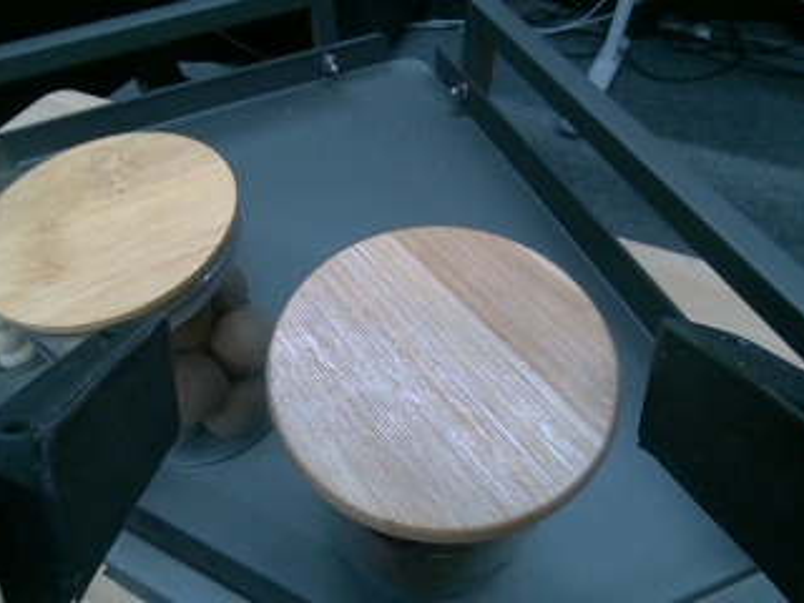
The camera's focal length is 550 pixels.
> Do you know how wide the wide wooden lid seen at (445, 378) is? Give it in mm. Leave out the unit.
64
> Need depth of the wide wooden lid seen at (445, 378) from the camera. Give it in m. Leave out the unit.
0.10
